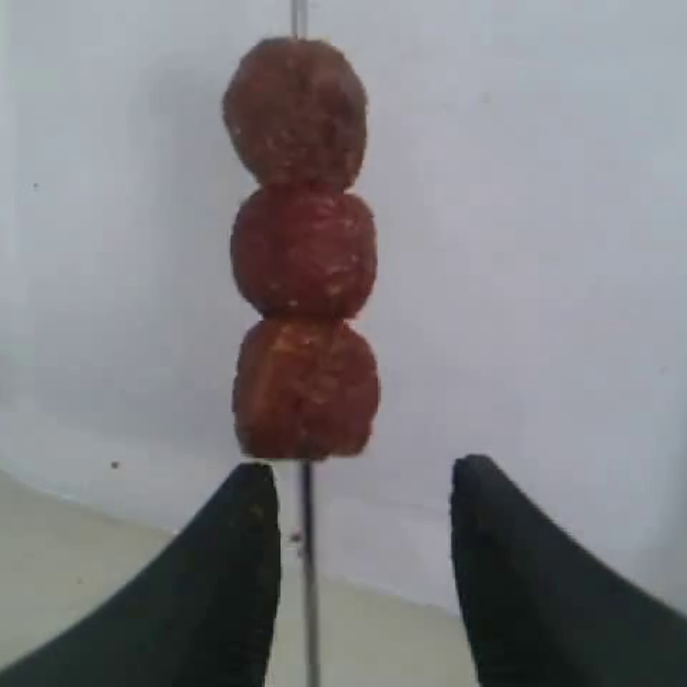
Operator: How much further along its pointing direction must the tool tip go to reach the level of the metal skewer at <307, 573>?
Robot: Around 4.0cm forward.
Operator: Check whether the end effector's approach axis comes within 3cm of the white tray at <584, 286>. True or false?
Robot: False
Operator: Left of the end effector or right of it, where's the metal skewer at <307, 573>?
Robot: My answer: left.
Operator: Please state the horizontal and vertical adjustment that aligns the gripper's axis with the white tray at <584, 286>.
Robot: You'd move 4.3cm right and 3.2cm up.
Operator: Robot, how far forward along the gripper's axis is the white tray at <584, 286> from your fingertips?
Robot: Approximately 2.6cm.
